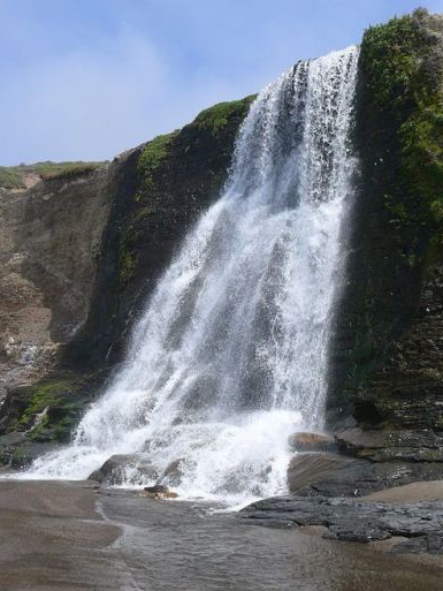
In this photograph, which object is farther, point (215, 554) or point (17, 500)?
point (17, 500)

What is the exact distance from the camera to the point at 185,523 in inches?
396

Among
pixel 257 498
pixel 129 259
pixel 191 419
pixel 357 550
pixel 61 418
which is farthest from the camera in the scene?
pixel 129 259

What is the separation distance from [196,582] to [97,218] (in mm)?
27885

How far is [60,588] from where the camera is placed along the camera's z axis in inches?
253

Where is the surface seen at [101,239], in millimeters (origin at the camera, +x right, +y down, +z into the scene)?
(-5337, -2523, 32026)

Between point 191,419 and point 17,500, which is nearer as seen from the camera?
point 17,500

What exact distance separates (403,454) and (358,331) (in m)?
4.97

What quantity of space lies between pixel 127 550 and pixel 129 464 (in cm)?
669

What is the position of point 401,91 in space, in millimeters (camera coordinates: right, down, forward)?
(4930, -5595, 19292)

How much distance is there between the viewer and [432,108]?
18.2 m

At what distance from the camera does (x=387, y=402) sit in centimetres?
1310

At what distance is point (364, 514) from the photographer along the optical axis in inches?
364

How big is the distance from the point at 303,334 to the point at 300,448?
159 inches

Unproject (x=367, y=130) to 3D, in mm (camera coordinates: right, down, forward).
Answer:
(4077, -4593, 19667)

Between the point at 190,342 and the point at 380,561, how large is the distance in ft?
45.3

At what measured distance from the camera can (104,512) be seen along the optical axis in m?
11.3

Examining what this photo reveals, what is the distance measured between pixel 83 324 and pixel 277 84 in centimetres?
1346

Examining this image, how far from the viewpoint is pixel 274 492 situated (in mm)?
12448

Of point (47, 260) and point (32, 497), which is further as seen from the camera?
point (47, 260)

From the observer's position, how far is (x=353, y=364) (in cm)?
1582

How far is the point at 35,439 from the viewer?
66.3 ft

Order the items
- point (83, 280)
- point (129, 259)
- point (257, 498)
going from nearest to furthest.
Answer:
point (257, 498) → point (129, 259) → point (83, 280)
